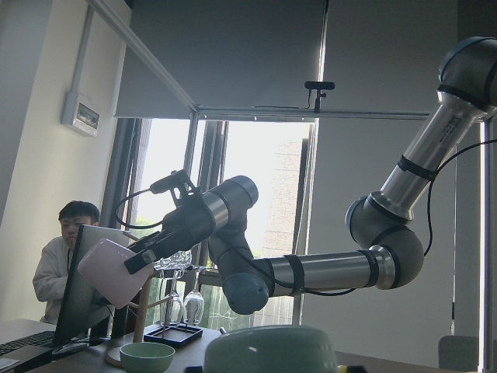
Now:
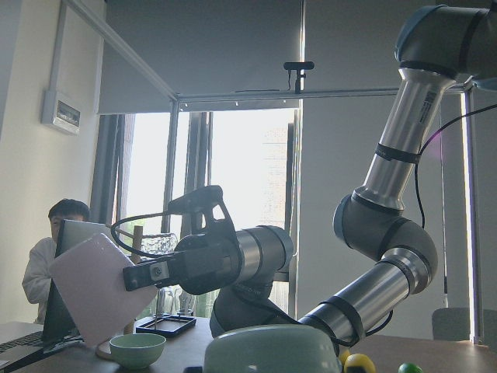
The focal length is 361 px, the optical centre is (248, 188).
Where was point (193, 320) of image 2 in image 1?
[200, 331]
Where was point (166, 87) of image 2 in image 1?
[188, 98]
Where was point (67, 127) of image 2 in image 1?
[86, 129]
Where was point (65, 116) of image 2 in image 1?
[84, 118]
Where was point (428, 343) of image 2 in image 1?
[435, 371]
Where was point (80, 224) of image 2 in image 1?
[97, 229]
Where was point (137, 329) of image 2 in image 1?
[145, 337]
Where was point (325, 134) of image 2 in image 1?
[340, 150]
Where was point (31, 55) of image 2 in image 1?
[56, 57]
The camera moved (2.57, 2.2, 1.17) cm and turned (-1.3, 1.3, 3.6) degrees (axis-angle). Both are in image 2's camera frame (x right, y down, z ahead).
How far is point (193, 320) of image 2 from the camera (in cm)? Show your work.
In image 1: (200, 331)
Lens distortion: small
Without the rotation = (200, 331) rotated by (1.3, -1.3, -3.6) degrees = (201, 325)
Parallax in x = 201 - 193 = 8 px, too small to triangulate
Depth by eye ≈ 131.2 cm
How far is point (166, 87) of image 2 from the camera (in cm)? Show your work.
In image 1: (188, 98)
Lens distortion: small
Without the rotation = (188, 98) rotated by (1.3, -1.3, -3.6) degrees = (173, 93)
Parallax in x = 173 - 166 = 7 px, too small to triangulate
Depth by eye ≈ 147.7 cm
